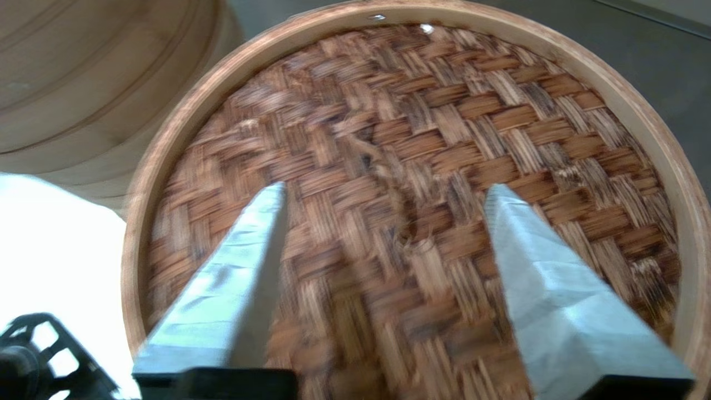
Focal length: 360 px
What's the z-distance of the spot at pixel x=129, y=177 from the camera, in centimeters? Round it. 35 centimeters.
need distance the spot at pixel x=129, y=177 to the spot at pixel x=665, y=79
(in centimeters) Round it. 63 centimeters.
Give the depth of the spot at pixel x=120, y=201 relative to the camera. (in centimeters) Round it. 37 centimeters.
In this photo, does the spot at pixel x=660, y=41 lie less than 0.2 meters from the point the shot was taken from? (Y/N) N.
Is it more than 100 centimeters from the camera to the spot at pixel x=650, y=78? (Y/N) N.
